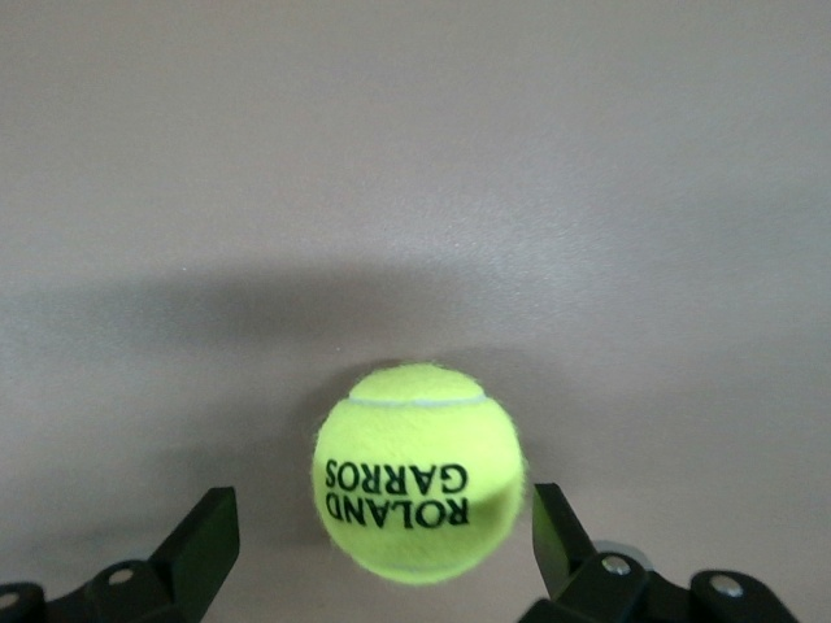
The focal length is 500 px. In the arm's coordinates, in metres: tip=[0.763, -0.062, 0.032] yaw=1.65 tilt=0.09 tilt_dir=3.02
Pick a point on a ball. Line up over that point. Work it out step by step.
Ball: at (418, 474)
Spot straight below the gripper: (385, 496)
Gap right in the image: about 0.010 m
Gap up in the image: about 0.014 m
Image right, in the arm's axes = (cos(yaw), sin(yaw)) = (cos(1.65), sin(1.65)) = (-0.079, 0.997)
Image up, in the arm's axes = (-sin(yaw), cos(yaw)) = (-0.997, -0.079)
Move = gap right * image right + gap up * image up = 0.010 * (-0.079, 0.997) + 0.014 * (-0.997, -0.079) = (-0.015, 0.009) m
Goal = tip + move = (0.763, -0.062) + (-0.015, 0.009) = (0.748, -0.053) m
Length of the move = sqrt((-0.015)^2 + 0.009^2) = 0.017 m
Lined up already (within 0.02 m)? 0.017 < 0.02, so yes
